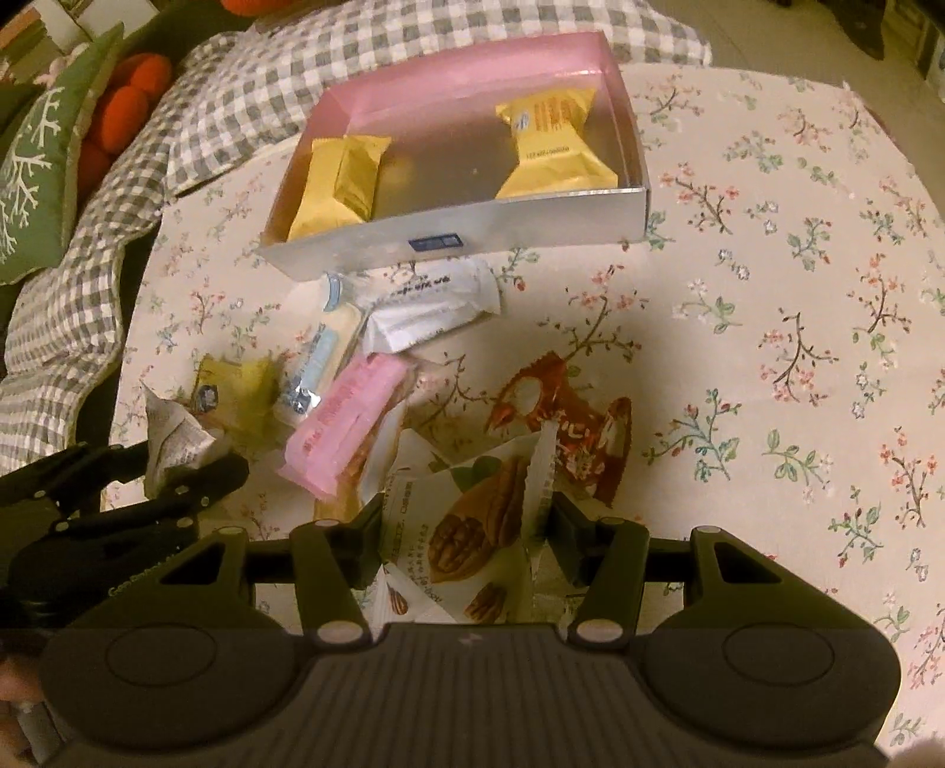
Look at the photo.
Seen from the camera, does the white nut packet near (460, 531) have to move closer or farther to get over to the pink packet near (326, 441)?
farther
which way would the pink packet near (326, 441) have to go, left or right, to be in the middle of the frame horizontally?
right
